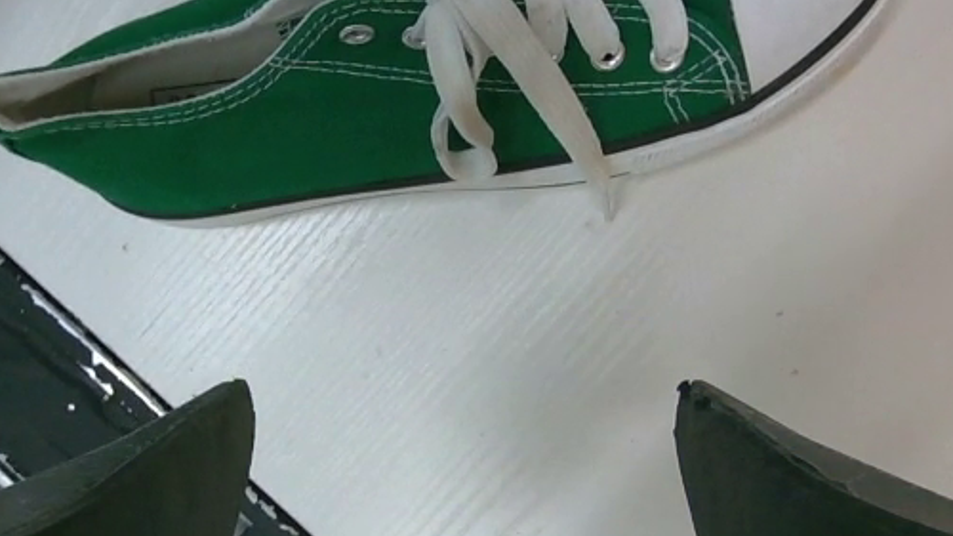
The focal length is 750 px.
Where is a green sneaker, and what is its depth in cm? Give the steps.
Position in the image: (591, 23)
Opposite edges: (92, 41), (875, 17)
Size in pixels = √((875 − 92)² + (41 − 17)²) = 783 px
Actual size ≈ 21.7 cm
Distance = focal length × actual size / size in pixels = 750 × 21.7 / 783 = 20.8 cm
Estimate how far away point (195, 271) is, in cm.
26.4
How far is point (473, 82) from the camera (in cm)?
18.7
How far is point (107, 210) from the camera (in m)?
0.265
